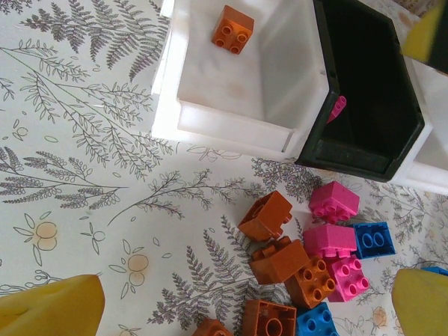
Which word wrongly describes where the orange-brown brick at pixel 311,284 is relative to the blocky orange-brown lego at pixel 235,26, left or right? Left.
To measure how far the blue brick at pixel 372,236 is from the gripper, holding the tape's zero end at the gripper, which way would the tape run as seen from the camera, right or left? Right.
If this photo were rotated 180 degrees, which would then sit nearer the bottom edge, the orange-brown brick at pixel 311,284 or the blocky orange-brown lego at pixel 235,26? The blocky orange-brown lego.
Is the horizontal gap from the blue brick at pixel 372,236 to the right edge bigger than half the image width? No.
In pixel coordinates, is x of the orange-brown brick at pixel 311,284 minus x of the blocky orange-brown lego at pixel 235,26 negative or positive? Positive.
